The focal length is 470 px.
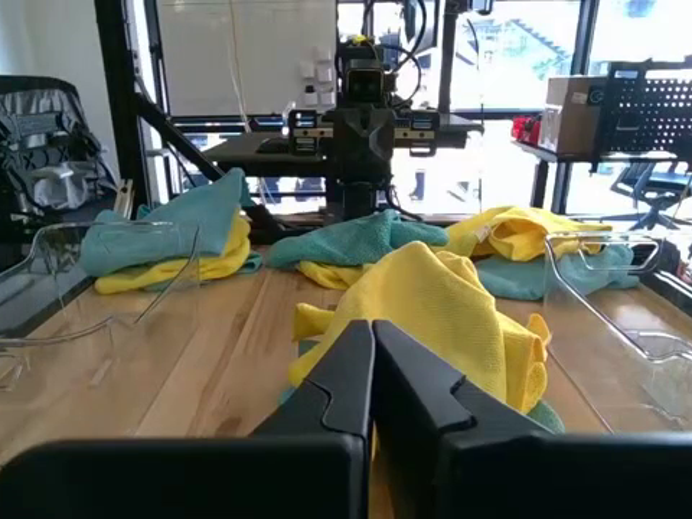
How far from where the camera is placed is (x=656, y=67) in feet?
5.591

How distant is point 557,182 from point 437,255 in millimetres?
2502

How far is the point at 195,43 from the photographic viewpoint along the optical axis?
3.018 m

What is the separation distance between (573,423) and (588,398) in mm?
39

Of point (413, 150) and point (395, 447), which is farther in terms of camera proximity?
point (413, 150)

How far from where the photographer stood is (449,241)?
0.650m

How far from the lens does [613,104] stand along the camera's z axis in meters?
1.749

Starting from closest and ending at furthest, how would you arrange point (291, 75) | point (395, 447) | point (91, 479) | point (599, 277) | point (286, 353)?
1. point (91, 479)
2. point (395, 447)
3. point (286, 353)
4. point (599, 277)
5. point (291, 75)

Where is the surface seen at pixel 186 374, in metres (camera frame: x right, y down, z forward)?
(-0.146, 0.105, 0.424)

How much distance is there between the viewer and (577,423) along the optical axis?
1.201 ft

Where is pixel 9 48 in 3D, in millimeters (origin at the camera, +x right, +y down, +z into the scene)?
(-1776, -1114, 2392)

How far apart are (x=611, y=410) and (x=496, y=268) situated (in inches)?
10.32

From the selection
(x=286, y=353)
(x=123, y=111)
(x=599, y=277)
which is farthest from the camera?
(x=123, y=111)

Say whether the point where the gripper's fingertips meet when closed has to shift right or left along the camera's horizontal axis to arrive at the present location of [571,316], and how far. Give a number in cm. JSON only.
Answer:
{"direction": "right", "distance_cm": 24.7}

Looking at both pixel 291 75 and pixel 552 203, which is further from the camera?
pixel 291 75

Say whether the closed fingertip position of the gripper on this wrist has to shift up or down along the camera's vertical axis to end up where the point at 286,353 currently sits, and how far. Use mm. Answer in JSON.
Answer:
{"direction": "down", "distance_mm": 74}

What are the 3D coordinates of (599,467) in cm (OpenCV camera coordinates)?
(1.9, 1.6, 3.5)

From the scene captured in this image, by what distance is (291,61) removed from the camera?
3009mm

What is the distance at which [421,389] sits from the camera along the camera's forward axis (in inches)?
2.82

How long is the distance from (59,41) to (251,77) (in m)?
1.101

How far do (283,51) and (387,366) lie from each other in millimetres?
3234

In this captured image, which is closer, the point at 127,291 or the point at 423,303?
the point at 423,303

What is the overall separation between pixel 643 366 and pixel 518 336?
221 millimetres

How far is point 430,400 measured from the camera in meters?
0.068

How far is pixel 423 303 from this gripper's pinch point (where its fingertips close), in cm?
24.0

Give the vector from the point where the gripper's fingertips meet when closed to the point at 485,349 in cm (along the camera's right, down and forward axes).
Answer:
(8.1, 3.8, 19.0)

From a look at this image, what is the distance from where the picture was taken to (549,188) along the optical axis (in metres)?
2.725
